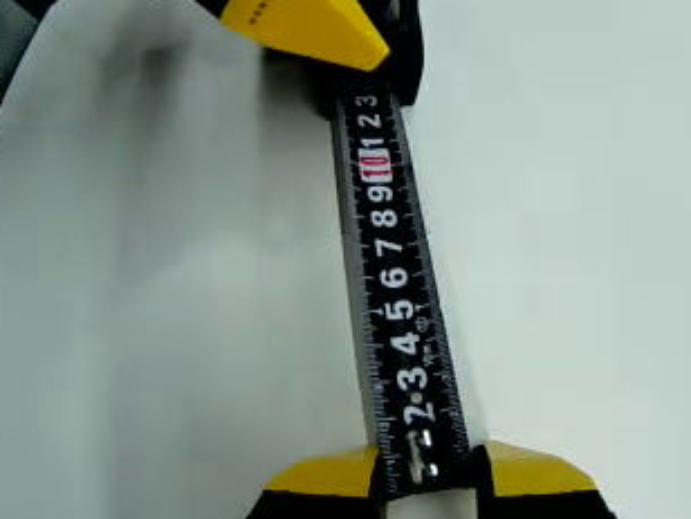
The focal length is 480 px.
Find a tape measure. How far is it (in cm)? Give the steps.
Pixel: (400, 333)
Endpoints: (350, 296), (436, 283)
Span in the image = sqrt((436 - 350)**2 + (296 - 283)**2) = 87 px
Real span ~ 2.5 cm
Depth = focal length * real span / span in the image = 480 * 2.5 / 87 = 13.8 cm
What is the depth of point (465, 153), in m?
0.17
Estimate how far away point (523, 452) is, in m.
0.10
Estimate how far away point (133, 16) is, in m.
0.22
